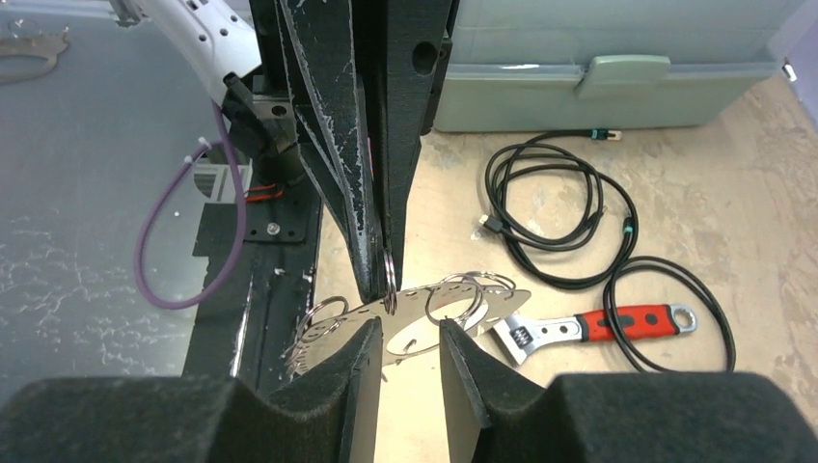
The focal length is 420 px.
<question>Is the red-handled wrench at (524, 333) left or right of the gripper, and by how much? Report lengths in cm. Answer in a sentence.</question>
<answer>The horizontal offset in the image from the tool tip to the red-handled wrench at (524, 333) is 11.1 cm to the right.</answer>
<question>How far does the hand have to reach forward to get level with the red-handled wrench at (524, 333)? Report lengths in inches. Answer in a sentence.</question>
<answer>In the gripper's forward direction, the gap from the tips to the red-handled wrench at (524, 333) measures 5.4 in.</answer>
